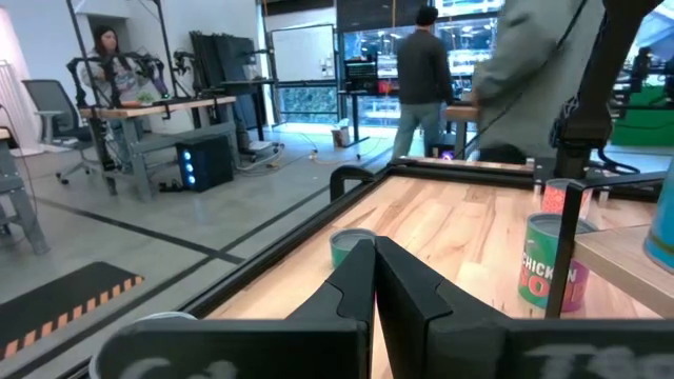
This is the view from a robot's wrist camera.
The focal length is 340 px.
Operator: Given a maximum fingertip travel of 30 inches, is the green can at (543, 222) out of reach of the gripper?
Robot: no
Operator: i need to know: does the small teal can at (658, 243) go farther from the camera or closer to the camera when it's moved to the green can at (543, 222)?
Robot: farther
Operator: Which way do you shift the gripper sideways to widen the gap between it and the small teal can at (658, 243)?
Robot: left
